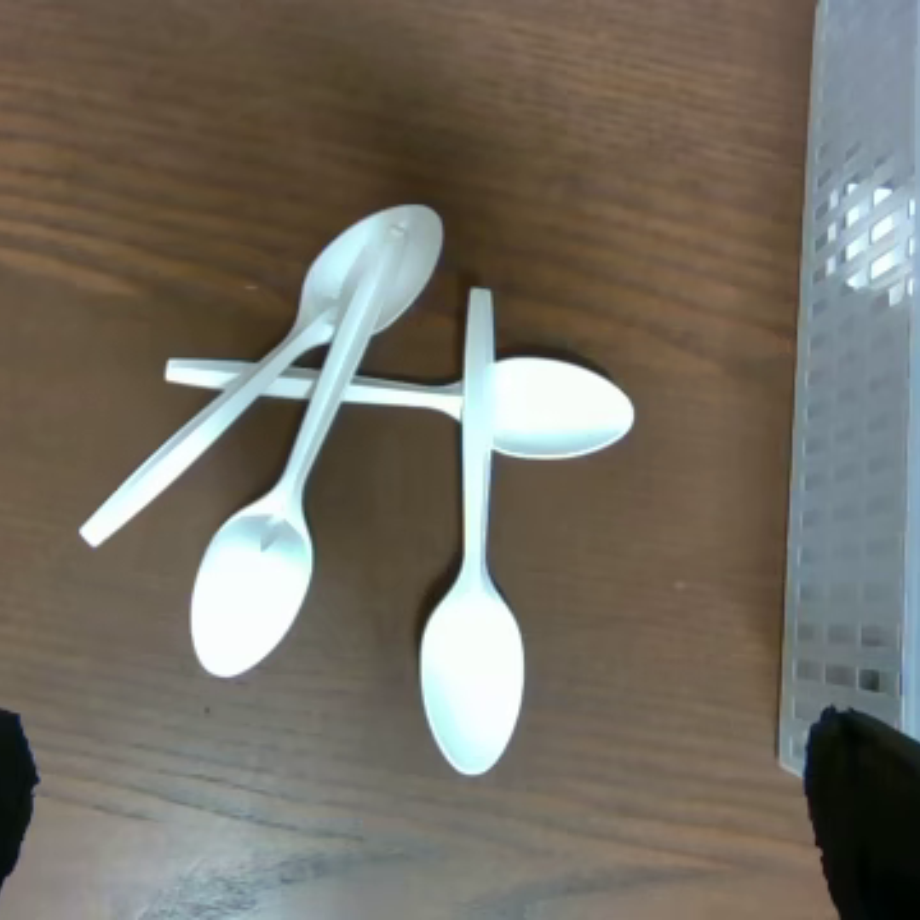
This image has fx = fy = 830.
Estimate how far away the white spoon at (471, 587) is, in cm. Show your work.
True size ≈ 16.7 cm
Opposite edges: (471, 295), (471, 773)
Size in the image = 773 − 295 = 478 px
Depth = focal length × true size / size in the image = 830 × 16.7 / 478 = 29.0 cm
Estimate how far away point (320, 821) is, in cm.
28.1
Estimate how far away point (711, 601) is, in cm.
30.8
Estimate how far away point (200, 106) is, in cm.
31.8
